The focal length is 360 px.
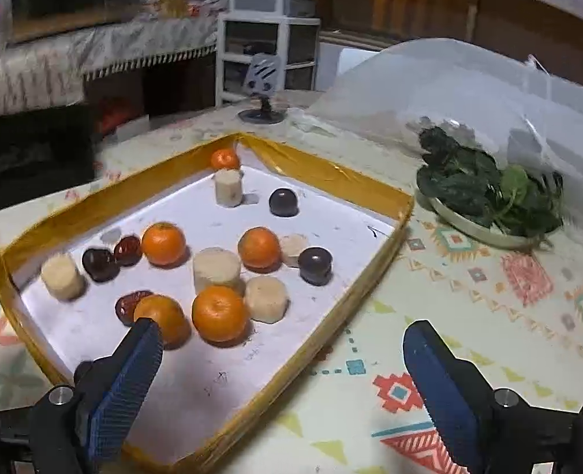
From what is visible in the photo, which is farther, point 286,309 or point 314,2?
point 314,2

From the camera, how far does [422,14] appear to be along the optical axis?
129.6 cm

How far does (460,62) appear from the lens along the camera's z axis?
0.498 m

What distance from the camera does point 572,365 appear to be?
8.78 inches

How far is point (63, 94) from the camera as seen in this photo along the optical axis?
0.788 meters

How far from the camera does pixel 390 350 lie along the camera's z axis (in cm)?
23.8

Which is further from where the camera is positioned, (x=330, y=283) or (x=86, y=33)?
(x=86, y=33)

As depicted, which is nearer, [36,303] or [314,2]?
[36,303]

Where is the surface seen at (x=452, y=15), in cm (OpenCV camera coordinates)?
(71.4, -95.7, 121.3)

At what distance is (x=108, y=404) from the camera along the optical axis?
0.072 m

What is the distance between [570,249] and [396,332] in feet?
1.047

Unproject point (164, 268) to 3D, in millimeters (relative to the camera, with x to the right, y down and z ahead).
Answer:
(-103, 26, 277)

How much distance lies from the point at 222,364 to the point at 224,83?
165.3 centimetres

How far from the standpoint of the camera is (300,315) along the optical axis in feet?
0.834

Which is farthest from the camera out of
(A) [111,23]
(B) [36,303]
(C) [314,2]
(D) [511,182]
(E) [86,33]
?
(C) [314,2]

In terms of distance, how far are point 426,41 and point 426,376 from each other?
58.3 centimetres

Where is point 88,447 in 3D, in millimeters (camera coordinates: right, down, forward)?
(-46, 48, 60)

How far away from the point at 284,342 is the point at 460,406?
16.9 cm

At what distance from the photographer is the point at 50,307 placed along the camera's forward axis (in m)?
0.225

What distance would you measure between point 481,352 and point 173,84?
187.7cm

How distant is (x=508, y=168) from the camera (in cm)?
35.6

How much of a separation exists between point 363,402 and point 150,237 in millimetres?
198

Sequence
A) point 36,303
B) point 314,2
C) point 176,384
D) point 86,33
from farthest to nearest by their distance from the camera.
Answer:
point 314,2 > point 86,33 > point 36,303 > point 176,384
